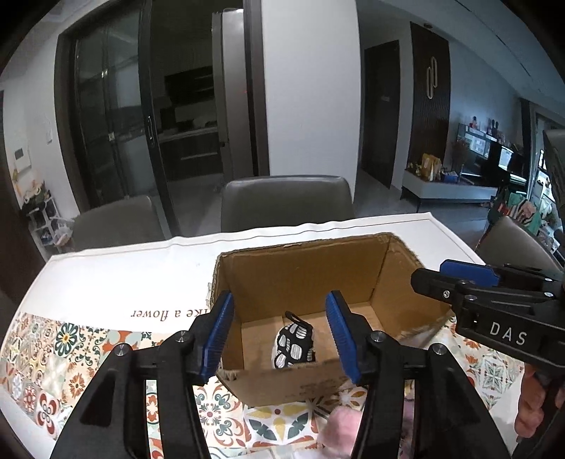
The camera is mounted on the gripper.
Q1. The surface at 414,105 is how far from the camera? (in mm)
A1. 1716 mm

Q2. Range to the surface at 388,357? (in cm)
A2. 6.2 cm

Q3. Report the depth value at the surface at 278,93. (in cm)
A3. 101.8 cm

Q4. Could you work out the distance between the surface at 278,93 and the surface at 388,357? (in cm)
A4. 129.2 cm

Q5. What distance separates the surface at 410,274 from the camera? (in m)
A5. 0.233 m

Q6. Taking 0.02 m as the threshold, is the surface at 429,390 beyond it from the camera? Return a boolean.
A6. true

